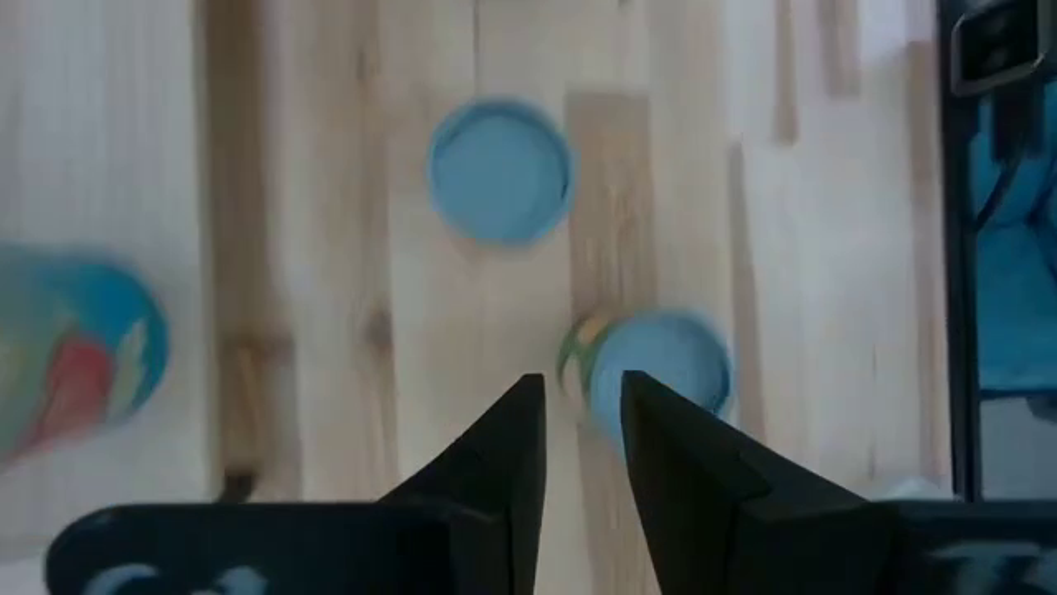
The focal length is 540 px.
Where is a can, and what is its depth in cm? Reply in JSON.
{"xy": [83, 323], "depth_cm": 15.3}
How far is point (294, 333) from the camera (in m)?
0.243
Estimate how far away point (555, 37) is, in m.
0.270
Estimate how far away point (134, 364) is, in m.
0.175
